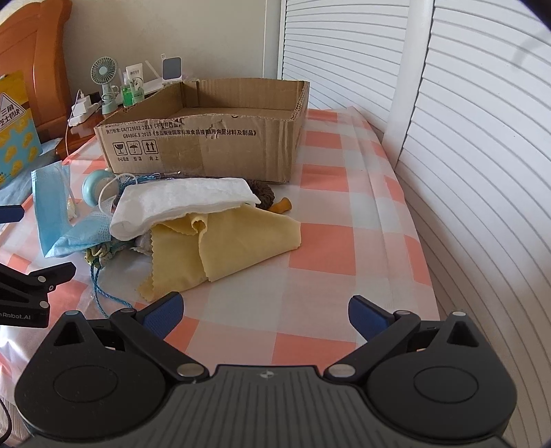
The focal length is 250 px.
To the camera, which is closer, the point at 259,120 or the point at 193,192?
the point at 193,192

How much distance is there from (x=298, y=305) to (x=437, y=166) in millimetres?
295

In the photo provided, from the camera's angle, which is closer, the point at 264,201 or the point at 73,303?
the point at 73,303

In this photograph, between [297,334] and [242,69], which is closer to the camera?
[297,334]

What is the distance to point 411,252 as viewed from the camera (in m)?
0.216

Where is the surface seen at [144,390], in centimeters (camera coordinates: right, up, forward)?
(-2.7, -3.4, 4.5)

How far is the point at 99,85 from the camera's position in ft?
2.494

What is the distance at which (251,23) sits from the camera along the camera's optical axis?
0.775 meters

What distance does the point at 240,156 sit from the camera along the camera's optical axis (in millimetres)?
261

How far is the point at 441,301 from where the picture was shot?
1.077 feet

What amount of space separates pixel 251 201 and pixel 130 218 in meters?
0.092

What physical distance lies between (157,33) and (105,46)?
0.722ft

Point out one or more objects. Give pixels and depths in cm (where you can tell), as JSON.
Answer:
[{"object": "blue face mask", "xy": [51, 210], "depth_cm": 18.5}, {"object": "small fan", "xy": [103, 74], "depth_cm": 61.4}, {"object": "open cardboard box", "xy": [206, 137], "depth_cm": 25.0}, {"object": "blue cord", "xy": [95, 281]}, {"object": "white cloth", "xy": [182, 203], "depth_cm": 18.1}, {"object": "yellow cloth", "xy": [224, 241], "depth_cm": 18.8}]

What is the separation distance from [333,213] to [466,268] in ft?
0.729

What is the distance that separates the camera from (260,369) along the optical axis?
5.7 centimetres

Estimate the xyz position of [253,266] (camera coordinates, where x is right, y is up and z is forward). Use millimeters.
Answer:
(-10, -24, 207)

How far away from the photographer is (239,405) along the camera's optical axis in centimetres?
4.5

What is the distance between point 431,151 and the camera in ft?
0.999
